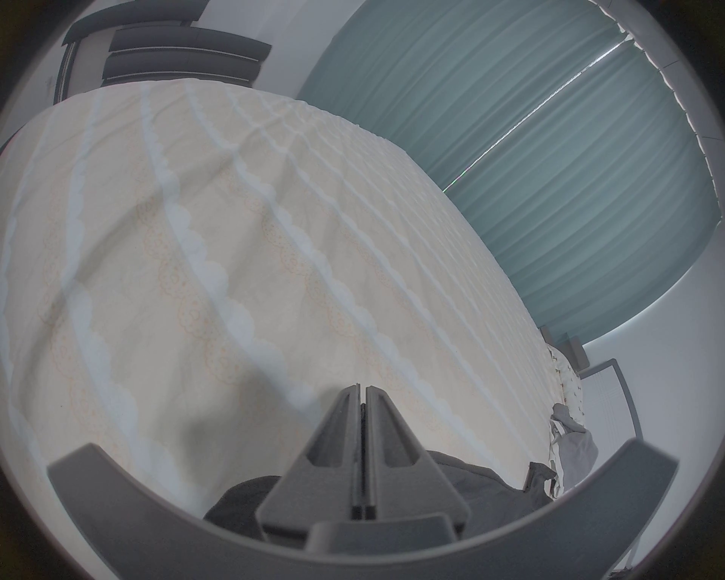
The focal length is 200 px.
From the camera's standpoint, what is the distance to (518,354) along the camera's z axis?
1.311 ft

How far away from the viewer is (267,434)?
0.257 ft

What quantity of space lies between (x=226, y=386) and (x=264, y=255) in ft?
0.285

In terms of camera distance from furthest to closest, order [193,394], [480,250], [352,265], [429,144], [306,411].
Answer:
[429,144] → [480,250] → [352,265] → [306,411] → [193,394]

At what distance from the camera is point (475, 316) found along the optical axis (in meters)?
0.309

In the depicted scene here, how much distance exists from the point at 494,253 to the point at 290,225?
147.8 cm

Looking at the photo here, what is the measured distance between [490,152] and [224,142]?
1400 millimetres

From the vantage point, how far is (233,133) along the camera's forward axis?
172 millimetres

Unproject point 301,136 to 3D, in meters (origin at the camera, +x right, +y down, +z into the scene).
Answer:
(-0.100, -0.257, 0.270)

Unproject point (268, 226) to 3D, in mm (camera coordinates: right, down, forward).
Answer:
(-72, -50, 141)

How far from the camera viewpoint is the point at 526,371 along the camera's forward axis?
386 millimetres

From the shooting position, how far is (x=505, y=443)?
19.3cm

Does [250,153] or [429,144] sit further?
[429,144]

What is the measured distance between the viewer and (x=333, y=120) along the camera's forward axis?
0.448 m

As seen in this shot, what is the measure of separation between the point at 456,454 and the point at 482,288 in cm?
39.1

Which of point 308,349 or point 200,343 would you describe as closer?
point 200,343

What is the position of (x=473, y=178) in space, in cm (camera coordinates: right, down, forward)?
(72.3, -72.1, 105.6)

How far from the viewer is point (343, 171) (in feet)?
0.926

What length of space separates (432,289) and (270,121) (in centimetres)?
36.4

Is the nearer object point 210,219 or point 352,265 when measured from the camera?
point 210,219

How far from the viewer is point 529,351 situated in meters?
0.500

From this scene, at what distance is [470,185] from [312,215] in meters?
1.334

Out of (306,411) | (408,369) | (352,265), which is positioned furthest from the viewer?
(352,265)
